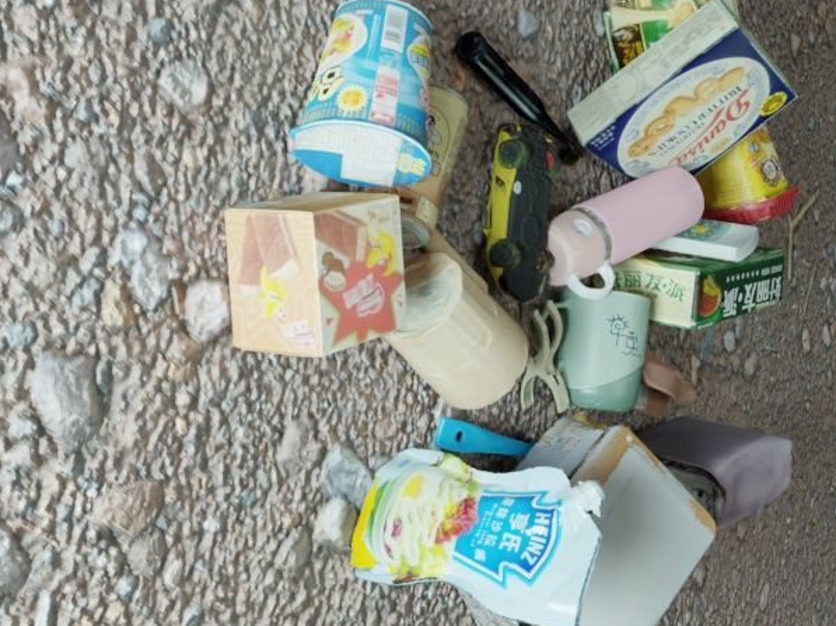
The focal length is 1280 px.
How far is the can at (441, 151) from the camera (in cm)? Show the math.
Opposite edges: (449, 88), (404, 248)
Actual size ≈ 12.4 cm
Size in pixels = √((449 − 404)² + (248 − 88)²) = 166 px
Depth = focal length × actual size / size in pixels = 1280 × 12.4 / 166 = 95.6 cm
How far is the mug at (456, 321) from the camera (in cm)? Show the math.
Opposite edges: (406, 262), (519, 382)
Actual size ≈ 12.8 cm
Size in pixels = √((519 − 406)² + (382 − 262)²) = 165 px
Depth = focal length × actual size / size in pixels = 1280 × 12.8 / 165 = 99.3 cm
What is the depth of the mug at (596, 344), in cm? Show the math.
Opposite edges: (613, 290), (613, 412)
Actual size ≈ 11.3 cm
Size in pixels = 412 − 290 = 122 px
Depth = focal length × actual size / size in pixels = 1280 × 11.3 / 122 = 118.6 cm
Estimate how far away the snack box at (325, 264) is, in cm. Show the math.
Opposite edges: (228, 273), (404, 273)
Actual size ≈ 11.8 cm
Size in pixels = 404 − 228 = 176 px
Depth = focal length × actual size / size in pixels = 1280 × 11.8 / 176 = 85.8 cm
